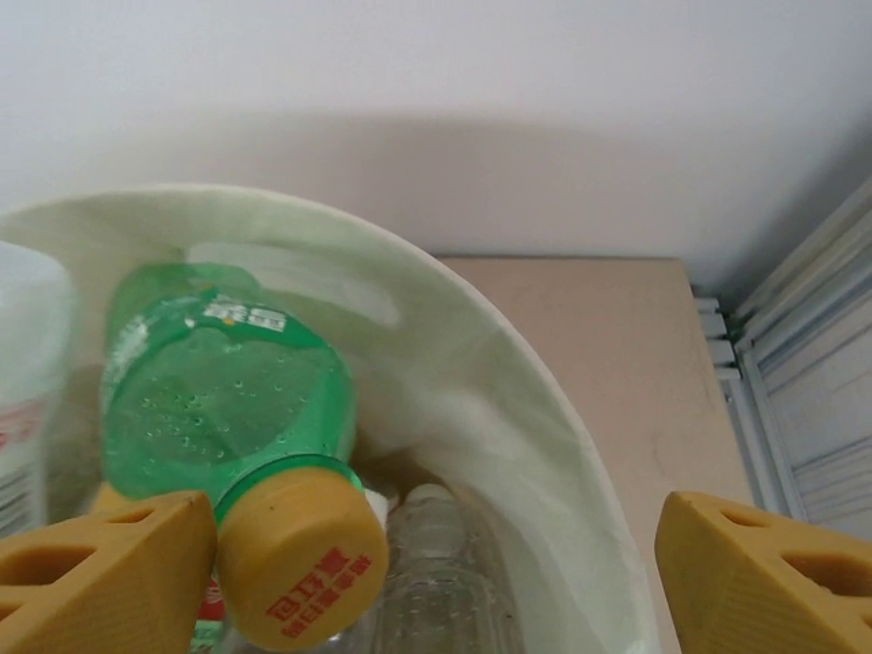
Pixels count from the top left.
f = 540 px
Because of the green bottle near (225, 395), which side of the frame is the risky lane, left or right?
Answer:
Left.
Pushing the green bottle near (225, 395) from its left side in the image, would it travel toward the edge or the middle of the photo?
Answer:
The middle.
